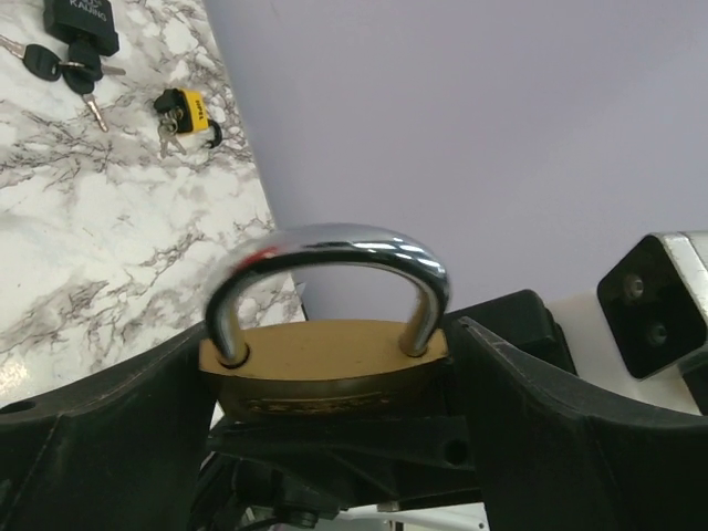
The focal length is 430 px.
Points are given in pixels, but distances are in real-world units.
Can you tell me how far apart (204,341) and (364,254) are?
6.6 cm

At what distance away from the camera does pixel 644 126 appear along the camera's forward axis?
0.507 metres

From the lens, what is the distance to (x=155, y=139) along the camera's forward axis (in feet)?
1.549

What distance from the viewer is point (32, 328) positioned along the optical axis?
1.116ft

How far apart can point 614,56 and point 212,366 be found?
0.570 metres

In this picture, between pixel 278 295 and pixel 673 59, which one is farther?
pixel 278 295

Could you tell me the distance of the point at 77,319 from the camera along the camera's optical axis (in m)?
0.374

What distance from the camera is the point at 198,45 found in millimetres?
550

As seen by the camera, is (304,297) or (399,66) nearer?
(399,66)

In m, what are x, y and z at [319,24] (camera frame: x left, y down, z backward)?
(0.051, -0.331, -0.578)

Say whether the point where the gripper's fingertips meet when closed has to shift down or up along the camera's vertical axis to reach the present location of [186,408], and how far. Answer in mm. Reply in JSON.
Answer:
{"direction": "down", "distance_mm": 17}

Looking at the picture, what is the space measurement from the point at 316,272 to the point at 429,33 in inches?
15.50

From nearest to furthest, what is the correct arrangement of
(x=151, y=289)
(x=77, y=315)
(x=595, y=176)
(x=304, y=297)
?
1. (x=77, y=315)
2. (x=151, y=289)
3. (x=595, y=176)
4. (x=304, y=297)

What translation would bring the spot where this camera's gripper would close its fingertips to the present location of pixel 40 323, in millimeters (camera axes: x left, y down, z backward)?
(249, 24, -196)

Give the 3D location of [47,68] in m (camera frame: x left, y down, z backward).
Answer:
(0.265, -0.173, -0.366)

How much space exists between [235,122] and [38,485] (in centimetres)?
60.4

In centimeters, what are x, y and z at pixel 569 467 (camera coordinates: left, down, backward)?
(-3.3, 3.1, -6.7)

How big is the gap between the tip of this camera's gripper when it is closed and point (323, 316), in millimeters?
627

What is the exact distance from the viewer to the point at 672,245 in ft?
0.471

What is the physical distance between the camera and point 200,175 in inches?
20.93

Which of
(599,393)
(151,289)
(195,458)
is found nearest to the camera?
(599,393)

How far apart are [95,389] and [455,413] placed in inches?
5.08

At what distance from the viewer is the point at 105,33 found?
1.294 ft

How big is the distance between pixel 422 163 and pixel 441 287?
54.2cm

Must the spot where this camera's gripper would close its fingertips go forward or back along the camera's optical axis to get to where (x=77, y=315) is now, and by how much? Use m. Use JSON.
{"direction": "forward", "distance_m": 0.225}

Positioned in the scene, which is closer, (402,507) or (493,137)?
(402,507)

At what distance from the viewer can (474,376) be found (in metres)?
0.122
